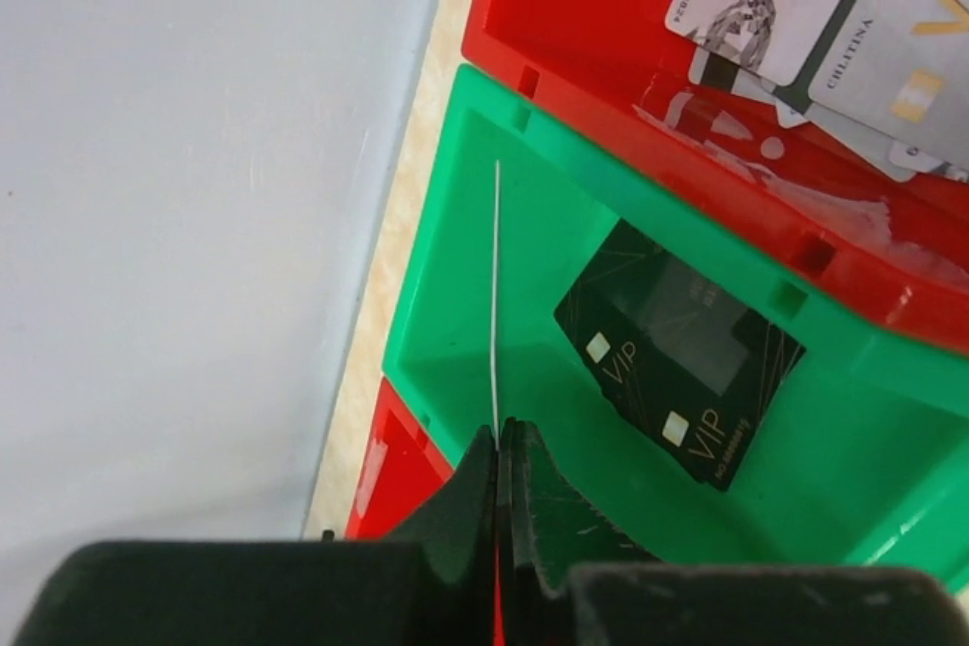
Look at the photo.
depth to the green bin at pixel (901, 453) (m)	0.178
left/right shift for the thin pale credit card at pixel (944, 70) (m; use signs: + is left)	-0.106
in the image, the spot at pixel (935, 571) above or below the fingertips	below
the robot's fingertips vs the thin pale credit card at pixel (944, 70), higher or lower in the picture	lower
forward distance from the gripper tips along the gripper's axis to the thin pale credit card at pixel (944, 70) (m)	0.072
